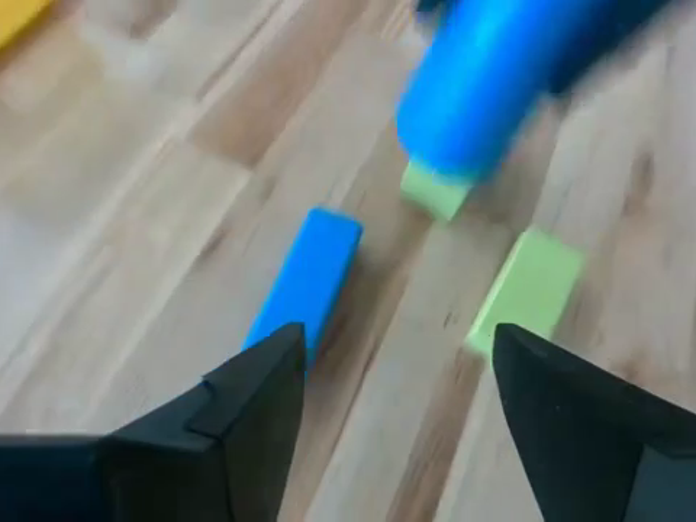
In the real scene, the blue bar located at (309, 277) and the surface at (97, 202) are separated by 10.4 centimeters, point to point.
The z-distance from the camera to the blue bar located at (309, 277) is 19.2 centimeters.
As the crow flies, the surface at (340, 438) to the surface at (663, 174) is 22.6 centimeters.
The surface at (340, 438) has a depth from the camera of 18.2 centimeters.
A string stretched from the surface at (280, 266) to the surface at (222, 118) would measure 8.7 centimeters.
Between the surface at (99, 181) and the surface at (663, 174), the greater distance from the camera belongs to the surface at (663, 174).
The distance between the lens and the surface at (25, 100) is 23.1 centimeters.
